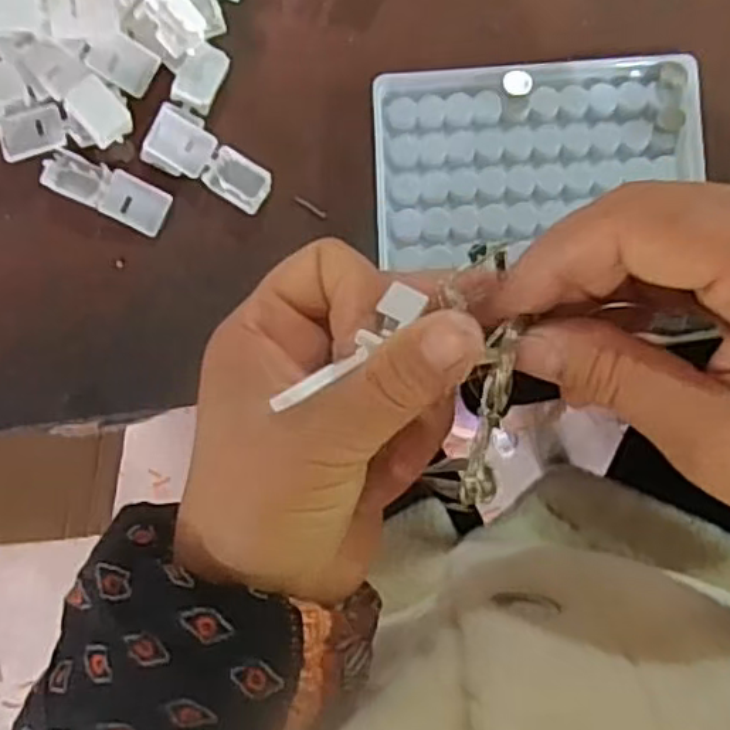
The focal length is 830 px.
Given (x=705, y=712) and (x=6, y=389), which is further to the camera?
(x=6, y=389)

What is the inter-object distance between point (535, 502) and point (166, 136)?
30.3cm

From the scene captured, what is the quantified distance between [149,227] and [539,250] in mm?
193

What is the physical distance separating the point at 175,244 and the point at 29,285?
0.068 meters

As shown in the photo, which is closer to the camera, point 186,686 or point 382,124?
point 186,686

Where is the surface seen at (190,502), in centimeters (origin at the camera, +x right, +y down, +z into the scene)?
(-5.2, 4.1, 24.5)

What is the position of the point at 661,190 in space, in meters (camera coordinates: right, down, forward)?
(0.071, -0.042, 0.205)

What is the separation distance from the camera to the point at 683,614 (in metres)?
0.272

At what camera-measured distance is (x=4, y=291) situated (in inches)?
13.82

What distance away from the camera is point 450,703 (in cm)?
25.3

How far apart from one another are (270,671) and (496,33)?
266 millimetres

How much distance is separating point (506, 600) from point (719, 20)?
247 mm

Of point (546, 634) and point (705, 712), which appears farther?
point (546, 634)

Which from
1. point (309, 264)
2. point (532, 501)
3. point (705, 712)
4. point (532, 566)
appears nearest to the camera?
point (705, 712)

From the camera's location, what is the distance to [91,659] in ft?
0.804

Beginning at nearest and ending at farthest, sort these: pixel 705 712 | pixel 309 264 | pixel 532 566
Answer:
pixel 705 712
pixel 309 264
pixel 532 566

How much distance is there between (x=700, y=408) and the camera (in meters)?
0.209

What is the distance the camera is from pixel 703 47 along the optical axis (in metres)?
0.345

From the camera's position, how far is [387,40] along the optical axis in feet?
1.145

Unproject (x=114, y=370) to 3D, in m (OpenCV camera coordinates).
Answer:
(-0.108, 0.002, 0.349)

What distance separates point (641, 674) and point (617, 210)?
0.436 feet

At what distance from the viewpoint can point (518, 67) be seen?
13.63 inches

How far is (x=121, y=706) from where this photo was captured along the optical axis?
0.241 metres
